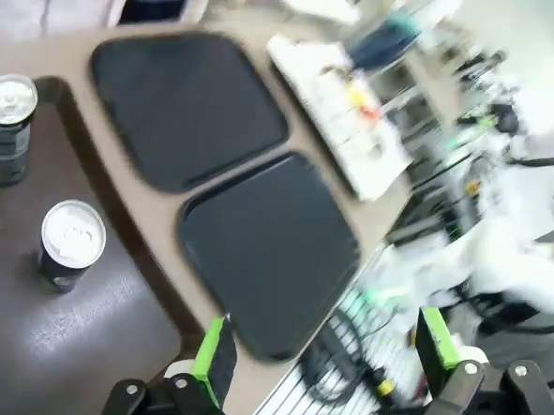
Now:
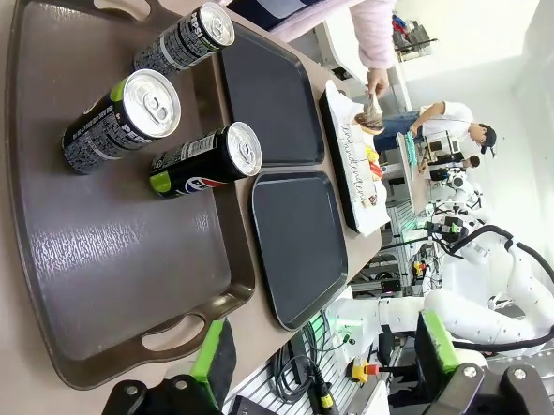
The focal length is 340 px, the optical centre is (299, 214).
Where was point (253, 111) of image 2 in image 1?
[165, 126]
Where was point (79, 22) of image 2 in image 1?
out of view
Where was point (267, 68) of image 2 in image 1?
[178, 64]
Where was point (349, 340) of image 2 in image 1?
[398, 311]
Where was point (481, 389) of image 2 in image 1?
on the gripper
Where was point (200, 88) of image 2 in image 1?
[75, 141]
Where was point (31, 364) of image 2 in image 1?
out of view
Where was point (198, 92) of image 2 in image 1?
[75, 146]
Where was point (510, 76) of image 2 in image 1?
out of view
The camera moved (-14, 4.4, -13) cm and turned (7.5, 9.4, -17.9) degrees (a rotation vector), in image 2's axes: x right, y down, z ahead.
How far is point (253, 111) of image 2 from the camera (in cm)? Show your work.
Same point in image 1: (165, 126)
Lens distortion: too large to triangulate
Depth by eye: about 55.3 cm
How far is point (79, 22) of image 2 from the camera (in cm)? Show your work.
Same point in image 1: out of view, so can't triangulate
Depth by eye: about 26.3 cm
